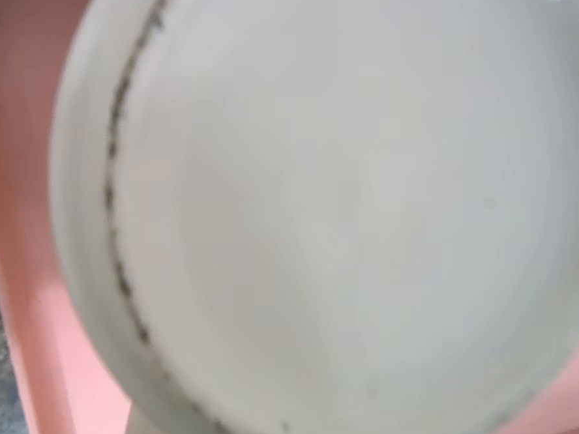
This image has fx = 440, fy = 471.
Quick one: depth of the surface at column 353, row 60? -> 5.4 centimetres
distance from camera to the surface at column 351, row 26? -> 5.3 centimetres
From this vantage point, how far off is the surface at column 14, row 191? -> 10.9 centimetres
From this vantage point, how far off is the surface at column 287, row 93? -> 5.2 centimetres
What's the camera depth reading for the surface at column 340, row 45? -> 5.3 centimetres
